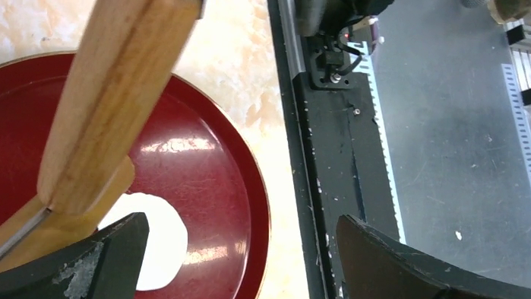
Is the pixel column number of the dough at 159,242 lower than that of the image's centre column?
Yes
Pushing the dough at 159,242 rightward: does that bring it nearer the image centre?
Yes
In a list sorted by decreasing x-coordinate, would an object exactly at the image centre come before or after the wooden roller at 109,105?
Before
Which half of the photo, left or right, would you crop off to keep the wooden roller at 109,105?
Right
